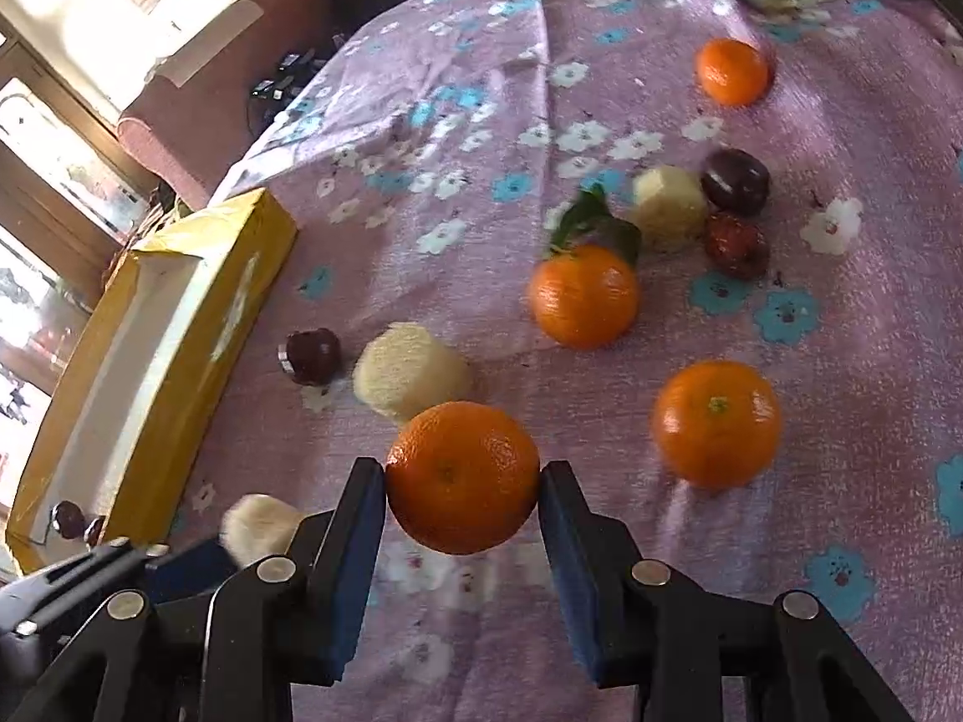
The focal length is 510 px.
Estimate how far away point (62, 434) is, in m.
0.36
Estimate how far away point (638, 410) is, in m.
0.15
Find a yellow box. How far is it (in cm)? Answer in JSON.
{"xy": [137, 395], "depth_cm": 34.7}
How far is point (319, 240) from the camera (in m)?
0.33
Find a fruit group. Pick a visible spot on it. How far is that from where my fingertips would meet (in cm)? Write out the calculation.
Where the fingertips would meet: pixel (461, 482), depth ~ 12.9 cm
Fruit group: pixel (462, 466), depth ~ 10.7 cm
Forward = object depth - fingertip depth = 10.7 - 12.9 = -2.2 cm
Right of the fingertips ~ 0.0 cm
Down from the fingertips ~ -1.0 cm
Straight-line distance = sqrt(forward**2 + right**2 + down**2) = sqrt((-2.2)**2 + 0.0**2 + (-1.0)**2) = 2.4 cm
